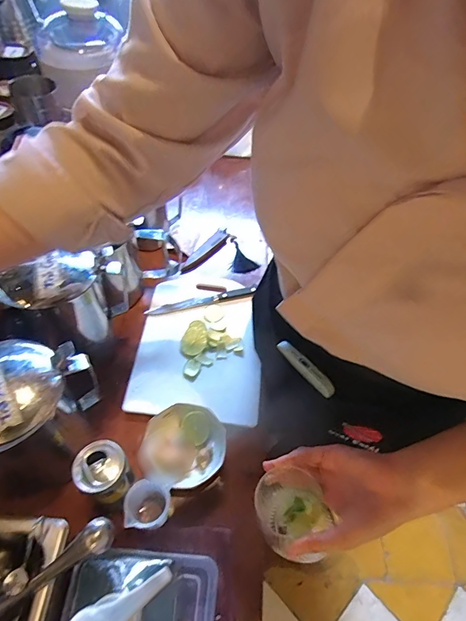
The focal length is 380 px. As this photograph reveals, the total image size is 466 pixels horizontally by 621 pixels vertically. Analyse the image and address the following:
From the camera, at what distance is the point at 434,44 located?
15.9cm

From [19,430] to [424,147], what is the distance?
1.383ft

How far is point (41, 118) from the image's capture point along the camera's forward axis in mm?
757

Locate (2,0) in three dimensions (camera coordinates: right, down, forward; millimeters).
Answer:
(-571, -767, 953)

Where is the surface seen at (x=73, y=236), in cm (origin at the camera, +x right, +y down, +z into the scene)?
(-13.4, -6.2, 32.3)

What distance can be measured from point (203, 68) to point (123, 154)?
9.5cm

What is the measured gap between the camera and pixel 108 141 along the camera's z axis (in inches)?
11.75

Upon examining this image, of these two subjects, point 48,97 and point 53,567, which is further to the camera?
point 48,97

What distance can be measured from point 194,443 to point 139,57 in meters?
0.477

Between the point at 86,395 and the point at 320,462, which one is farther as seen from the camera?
the point at 86,395

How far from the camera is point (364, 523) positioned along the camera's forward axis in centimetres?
32.4

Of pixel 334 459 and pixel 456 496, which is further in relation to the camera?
pixel 334 459

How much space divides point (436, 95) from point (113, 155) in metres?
0.229

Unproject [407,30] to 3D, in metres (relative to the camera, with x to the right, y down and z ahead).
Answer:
(0.074, -0.119, 0.163)

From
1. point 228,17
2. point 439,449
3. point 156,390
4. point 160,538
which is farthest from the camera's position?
point 156,390

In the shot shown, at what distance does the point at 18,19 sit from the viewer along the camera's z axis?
3.388 feet

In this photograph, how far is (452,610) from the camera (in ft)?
3.554

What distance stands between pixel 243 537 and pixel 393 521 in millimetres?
282

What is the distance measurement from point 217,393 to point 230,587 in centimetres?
26.4

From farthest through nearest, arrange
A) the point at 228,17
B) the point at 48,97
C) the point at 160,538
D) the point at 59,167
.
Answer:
the point at 48,97
the point at 160,538
the point at 59,167
the point at 228,17

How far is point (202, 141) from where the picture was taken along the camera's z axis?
0.980 ft

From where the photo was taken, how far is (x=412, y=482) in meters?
0.317

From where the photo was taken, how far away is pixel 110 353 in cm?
65.3
